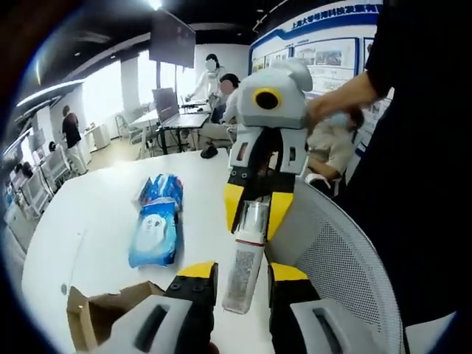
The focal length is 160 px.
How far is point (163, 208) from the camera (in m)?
0.368
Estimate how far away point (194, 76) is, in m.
2.701
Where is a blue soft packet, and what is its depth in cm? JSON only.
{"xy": [155, 237], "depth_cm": 29.2}
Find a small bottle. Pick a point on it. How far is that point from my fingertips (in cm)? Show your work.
Where the fingertips would meet: pixel (239, 251), depth ~ 12.4 cm
Small bottle: pixel (251, 228), depth ~ 14.8 cm
Ahead = object depth - fingertip depth = 14.8 - 12.4 = 2.4 cm
Right of the fingertips ~ 1.1 cm
Down from the fingertips ~ -1.4 cm
Distance = sqrt(ahead**2 + right**2 + down**2) = sqrt(2.4**2 + 1.1**2 + (-1.4)**2) = 3.0 cm
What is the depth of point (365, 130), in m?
0.837
